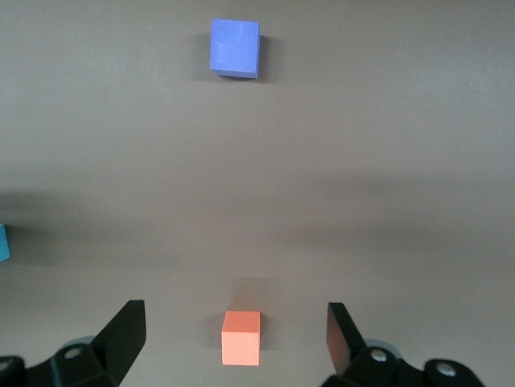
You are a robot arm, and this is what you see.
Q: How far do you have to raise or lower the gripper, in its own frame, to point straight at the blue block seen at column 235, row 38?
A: Up by 9.0in
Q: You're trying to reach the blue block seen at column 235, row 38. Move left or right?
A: Left!
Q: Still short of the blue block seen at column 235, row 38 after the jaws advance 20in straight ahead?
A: No
